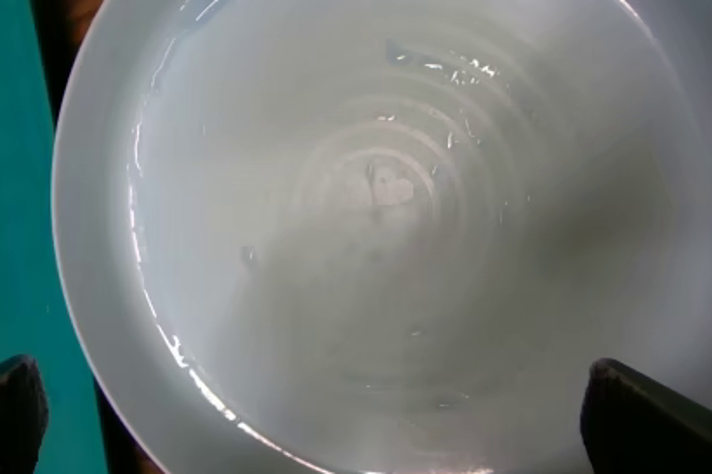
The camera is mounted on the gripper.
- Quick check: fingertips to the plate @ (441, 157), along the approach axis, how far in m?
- Along where the gripper points, the separation between its tips and the plate is 0.070 m.
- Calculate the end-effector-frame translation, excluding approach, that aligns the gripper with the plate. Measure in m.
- Relative to where the gripper currently aims, the plate lies 0.035 m to the right and 0.014 m up.
